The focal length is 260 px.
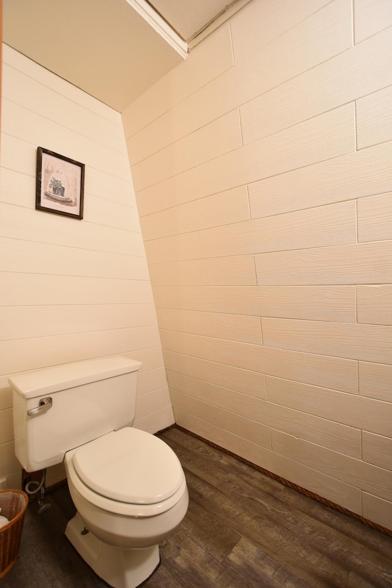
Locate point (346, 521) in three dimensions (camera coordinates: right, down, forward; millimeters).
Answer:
(659, 993, 1151)

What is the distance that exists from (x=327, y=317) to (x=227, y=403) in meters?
0.81

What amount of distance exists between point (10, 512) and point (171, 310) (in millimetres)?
1228

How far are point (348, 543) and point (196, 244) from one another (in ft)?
4.94

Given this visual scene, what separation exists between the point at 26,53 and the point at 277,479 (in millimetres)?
2522

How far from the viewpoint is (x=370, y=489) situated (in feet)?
3.62

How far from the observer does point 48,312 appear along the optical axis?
54.5 inches

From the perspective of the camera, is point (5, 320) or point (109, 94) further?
point (109, 94)

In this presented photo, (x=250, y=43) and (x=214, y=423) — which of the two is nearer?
(x=250, y=43)

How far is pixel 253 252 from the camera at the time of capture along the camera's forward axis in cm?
131

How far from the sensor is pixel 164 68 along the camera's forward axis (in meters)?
1.40

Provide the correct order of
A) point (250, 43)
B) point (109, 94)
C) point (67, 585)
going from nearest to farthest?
point (67, 585) < point (250, 43) < point (109, 94)

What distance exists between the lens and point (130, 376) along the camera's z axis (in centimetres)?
135

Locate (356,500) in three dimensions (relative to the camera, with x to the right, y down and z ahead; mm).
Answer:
(700, 897, 1149)

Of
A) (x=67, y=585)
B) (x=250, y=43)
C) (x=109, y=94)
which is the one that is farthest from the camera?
(x=109, y=94)

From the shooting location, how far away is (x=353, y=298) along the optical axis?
1055mm

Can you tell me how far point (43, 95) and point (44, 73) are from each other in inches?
4.7

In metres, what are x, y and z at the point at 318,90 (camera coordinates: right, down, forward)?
(0.47, -0.79, 1.02)

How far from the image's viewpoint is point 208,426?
1.73 metres

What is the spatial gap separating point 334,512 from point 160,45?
7.70 ft

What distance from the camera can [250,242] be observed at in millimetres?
1307

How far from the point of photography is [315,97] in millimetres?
1028

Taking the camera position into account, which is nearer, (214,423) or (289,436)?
(289,436)
